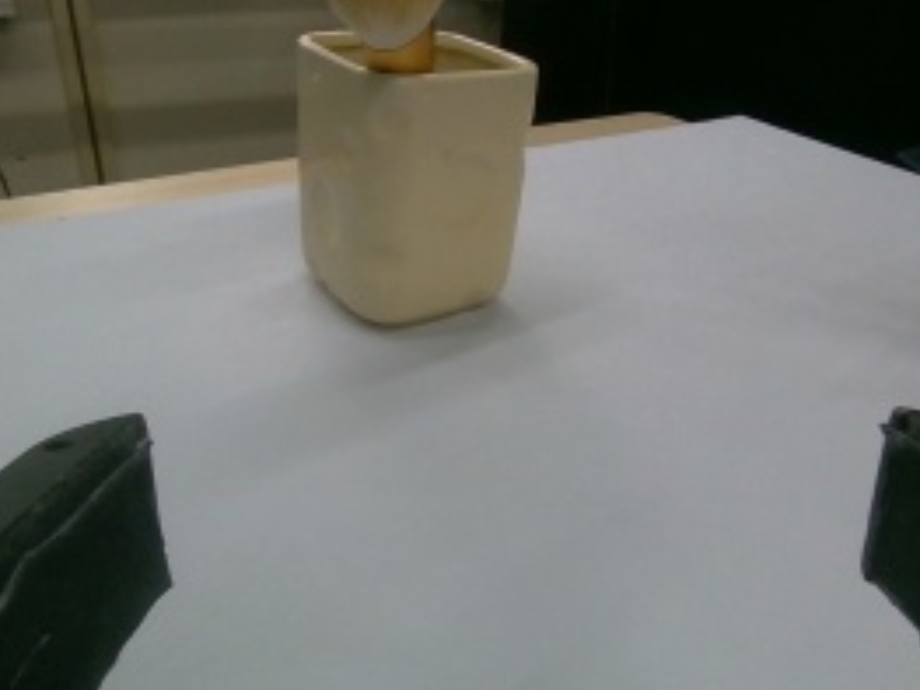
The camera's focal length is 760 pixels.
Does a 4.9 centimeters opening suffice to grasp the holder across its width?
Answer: nope
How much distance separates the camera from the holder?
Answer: roughly 29.3 centimeters
